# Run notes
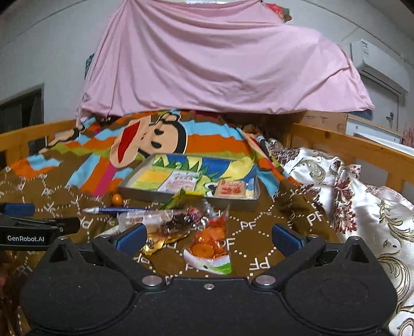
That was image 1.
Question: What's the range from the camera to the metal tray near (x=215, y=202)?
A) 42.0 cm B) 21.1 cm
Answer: A

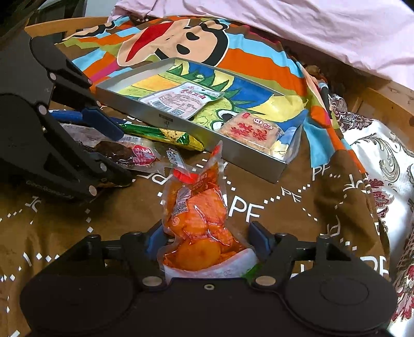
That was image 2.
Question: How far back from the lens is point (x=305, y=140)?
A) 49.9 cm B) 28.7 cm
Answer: B

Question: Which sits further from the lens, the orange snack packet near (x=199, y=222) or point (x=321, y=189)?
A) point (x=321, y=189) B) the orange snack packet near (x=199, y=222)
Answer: A

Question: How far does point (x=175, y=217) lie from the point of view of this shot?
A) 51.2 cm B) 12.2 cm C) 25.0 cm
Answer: B

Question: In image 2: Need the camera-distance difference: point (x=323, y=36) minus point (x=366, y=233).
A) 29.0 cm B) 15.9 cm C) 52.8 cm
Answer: A

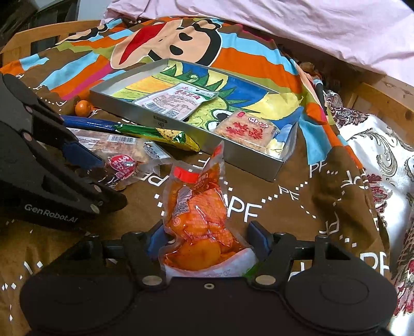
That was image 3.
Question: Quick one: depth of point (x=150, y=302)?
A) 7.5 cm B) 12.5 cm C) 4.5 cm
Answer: C

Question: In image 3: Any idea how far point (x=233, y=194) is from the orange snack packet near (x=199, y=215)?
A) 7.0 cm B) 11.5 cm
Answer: A

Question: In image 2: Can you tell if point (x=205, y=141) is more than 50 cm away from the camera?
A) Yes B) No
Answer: B

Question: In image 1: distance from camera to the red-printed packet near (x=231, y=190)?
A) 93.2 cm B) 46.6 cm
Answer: B

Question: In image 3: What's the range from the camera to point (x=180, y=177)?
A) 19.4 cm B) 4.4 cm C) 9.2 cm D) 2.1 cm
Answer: A

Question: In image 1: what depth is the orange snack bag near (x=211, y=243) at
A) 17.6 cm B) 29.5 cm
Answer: B

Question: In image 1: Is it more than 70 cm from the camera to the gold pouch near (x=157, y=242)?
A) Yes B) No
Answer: B

